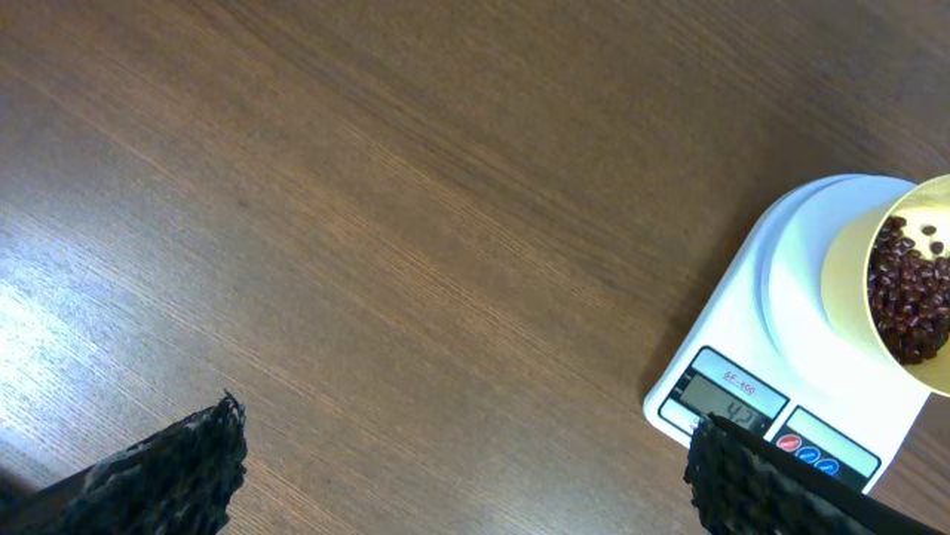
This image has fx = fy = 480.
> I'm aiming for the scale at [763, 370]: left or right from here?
From what I can see, right.
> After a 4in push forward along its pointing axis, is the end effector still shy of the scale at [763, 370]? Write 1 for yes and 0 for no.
1
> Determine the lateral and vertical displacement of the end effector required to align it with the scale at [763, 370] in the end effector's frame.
It's 7.3in right and 4.8in down in the gripper's frame.
